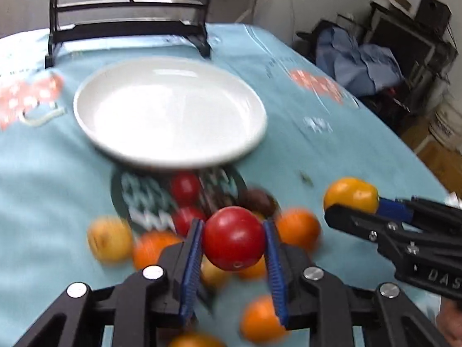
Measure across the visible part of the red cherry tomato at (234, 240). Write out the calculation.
Physical size ≈ 3.2 cm
Endpoints: (234, 206), (234, 271)
Size in pixels = 271 - 206 = 65 px
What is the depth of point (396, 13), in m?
1.09
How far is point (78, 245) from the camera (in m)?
0.18
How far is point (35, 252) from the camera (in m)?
0.16
